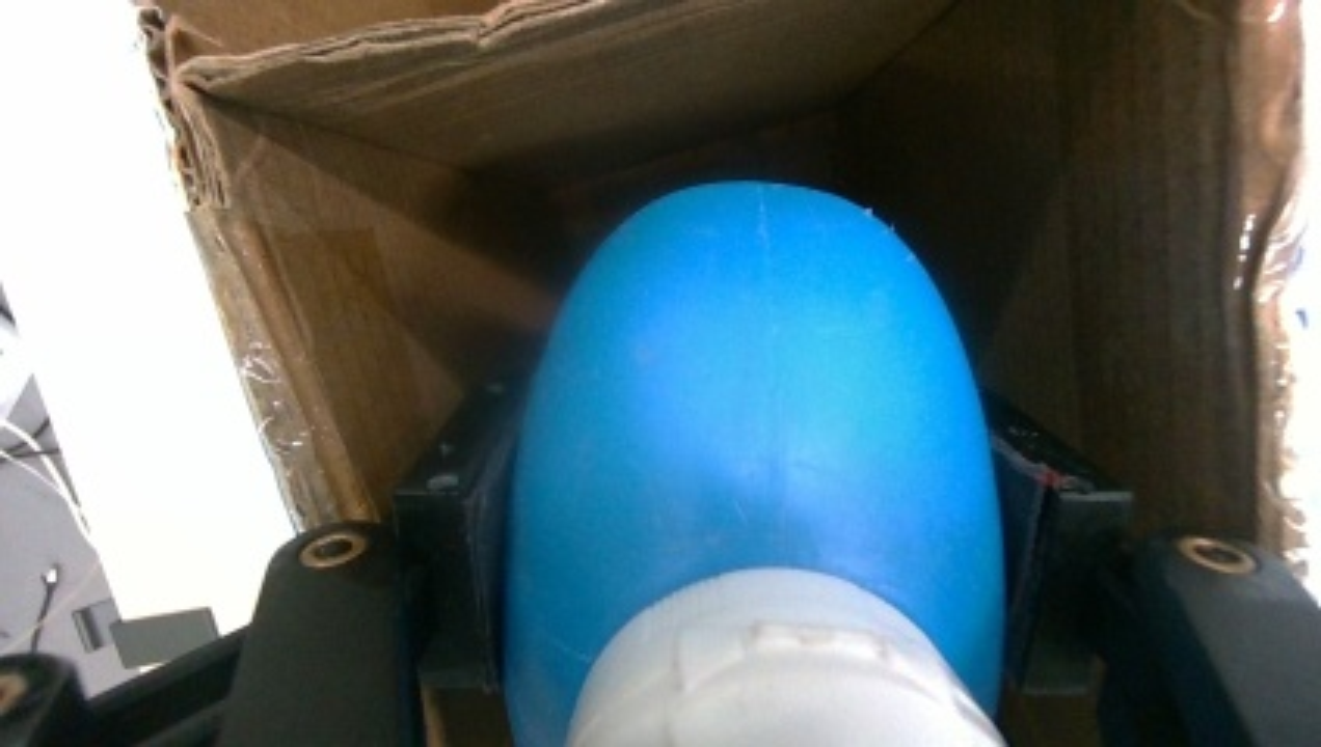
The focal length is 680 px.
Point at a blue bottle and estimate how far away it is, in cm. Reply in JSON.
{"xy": [755, 427], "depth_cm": 7.0}
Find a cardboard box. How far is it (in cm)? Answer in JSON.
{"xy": [1067, 210], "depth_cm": 9.1}
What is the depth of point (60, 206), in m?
0.26
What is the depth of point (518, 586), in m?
0.07
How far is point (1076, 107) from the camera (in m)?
0.08
